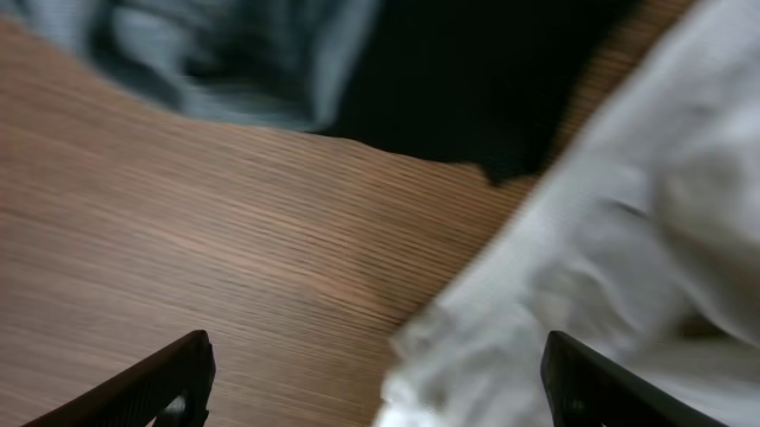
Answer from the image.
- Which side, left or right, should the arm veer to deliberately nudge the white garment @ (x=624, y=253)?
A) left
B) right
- B)
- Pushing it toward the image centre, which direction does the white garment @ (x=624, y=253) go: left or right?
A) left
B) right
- A)
